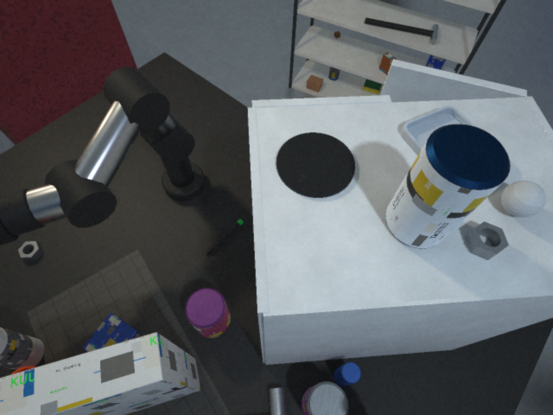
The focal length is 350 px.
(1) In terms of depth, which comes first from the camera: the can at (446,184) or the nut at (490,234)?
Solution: The can
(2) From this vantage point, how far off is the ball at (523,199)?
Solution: 14.3 in
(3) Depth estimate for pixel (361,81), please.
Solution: 79.7 in
